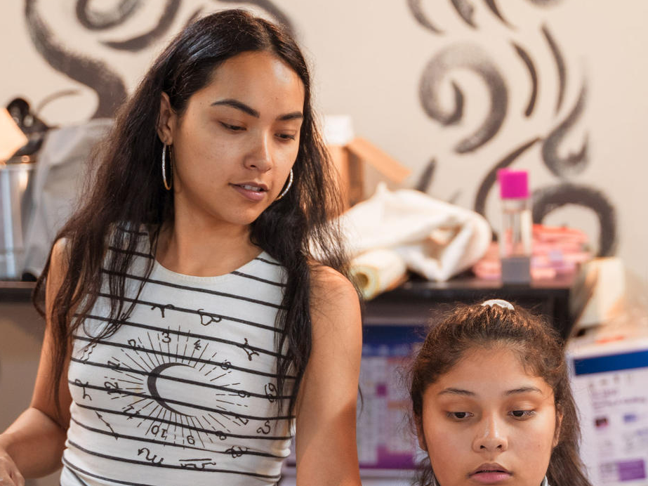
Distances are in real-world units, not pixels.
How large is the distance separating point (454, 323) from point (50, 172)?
5.31 feet

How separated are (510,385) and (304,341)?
27 centimetres

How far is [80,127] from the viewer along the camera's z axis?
2.96 m

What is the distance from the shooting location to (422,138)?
3197mm

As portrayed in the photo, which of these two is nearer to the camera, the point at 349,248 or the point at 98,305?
the point at 98,305

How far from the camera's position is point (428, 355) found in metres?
1.58

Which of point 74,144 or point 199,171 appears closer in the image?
point 199,171

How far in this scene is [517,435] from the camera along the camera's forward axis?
143cm

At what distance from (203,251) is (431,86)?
1.79m

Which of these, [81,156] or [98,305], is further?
[81,156]

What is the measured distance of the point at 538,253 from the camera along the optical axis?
2857 mm

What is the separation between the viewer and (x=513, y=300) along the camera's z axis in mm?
2726

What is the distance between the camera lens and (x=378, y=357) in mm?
2971

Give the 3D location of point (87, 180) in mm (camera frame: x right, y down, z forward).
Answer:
(-354, -92, 1830)

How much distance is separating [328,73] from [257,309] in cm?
187

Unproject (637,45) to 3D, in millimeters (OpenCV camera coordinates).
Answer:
(824, -522, 3049)

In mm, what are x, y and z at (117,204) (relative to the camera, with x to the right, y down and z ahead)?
(-262, -48, 1545)

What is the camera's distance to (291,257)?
1.48m

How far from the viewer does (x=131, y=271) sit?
1501 mm

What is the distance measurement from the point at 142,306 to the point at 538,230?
1.73 m

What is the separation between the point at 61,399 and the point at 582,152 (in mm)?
1865
